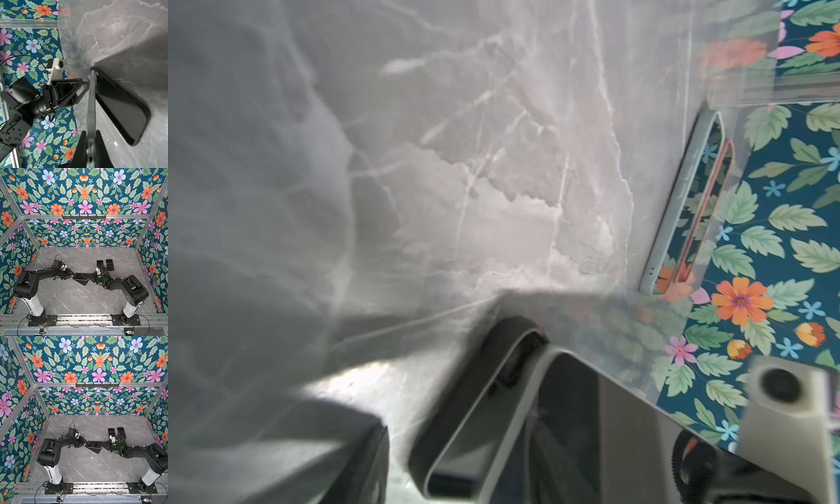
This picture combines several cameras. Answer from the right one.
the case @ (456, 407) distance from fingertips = 2 cm
